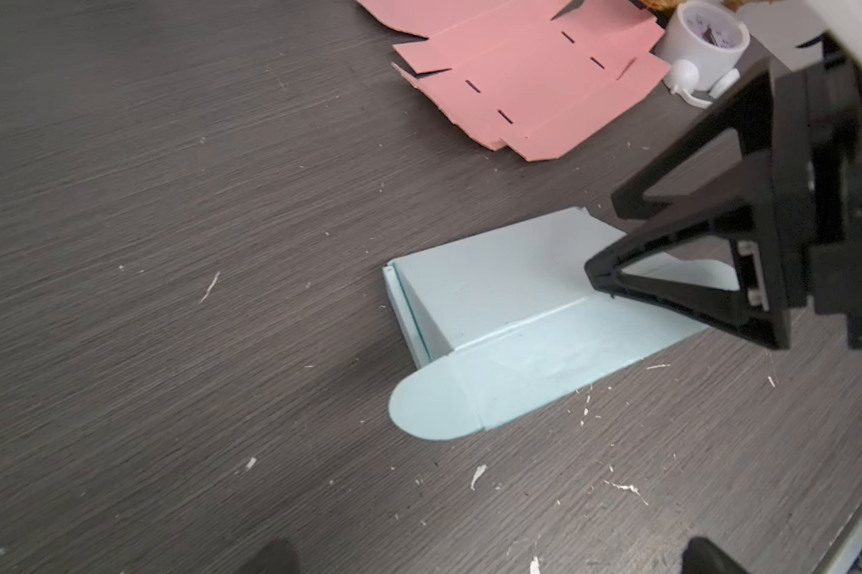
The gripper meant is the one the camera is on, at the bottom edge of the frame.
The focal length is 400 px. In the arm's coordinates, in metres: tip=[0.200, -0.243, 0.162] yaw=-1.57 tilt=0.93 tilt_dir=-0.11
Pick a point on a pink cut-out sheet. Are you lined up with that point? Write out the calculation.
Pink cut-out sheet: pixel (535, 79)
Where the gripper would land if it went straight down: (441, 553)
Error right in the picture ≈ 0.076 m
Error up in the picture ≈ 0.396 m
Picture right, in the arm's axes = (cos(yaw), sin(yaw)) = (cos(-1.57), sin(-1.57)) = (0.001, -1.000)
Picture up, in the arm's axes = (-sin(yaw), cos(yaw)) = (1.000, 0.001)
Move = error right · picture right + error up · picture up = 0.076 · (0.001, -1.000) + 0.396 · (1.000, 0.001) = (0.396, -0.076) m
Goal = tip + move = (0.200, -0.243) + (0.396, -0.076) = (0.596, -0.319) m
Distance to move = √(0.396² + (-0.076)²) = 0.403 m
Lined up (within 0.02 m)? 0.403 ≥ 0.02, so no
